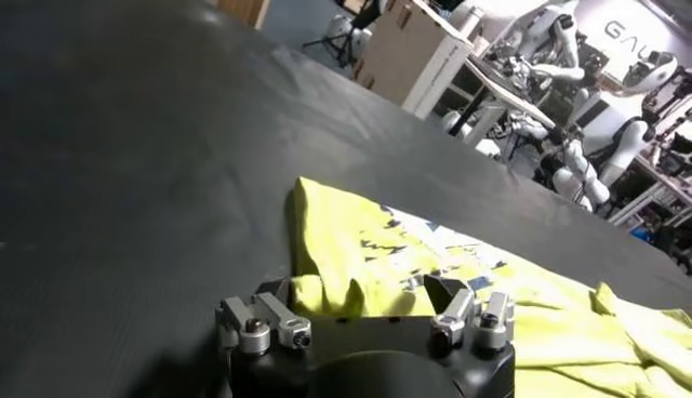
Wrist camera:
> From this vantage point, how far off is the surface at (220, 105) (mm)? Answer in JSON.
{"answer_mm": 336}
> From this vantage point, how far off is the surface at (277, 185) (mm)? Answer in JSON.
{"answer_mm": 294}
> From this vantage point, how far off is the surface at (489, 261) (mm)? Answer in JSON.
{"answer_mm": 341}
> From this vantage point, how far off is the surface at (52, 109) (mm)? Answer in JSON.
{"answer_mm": 231}
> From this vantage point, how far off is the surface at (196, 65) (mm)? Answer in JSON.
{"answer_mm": 368}
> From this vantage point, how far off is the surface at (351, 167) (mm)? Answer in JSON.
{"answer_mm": 379}
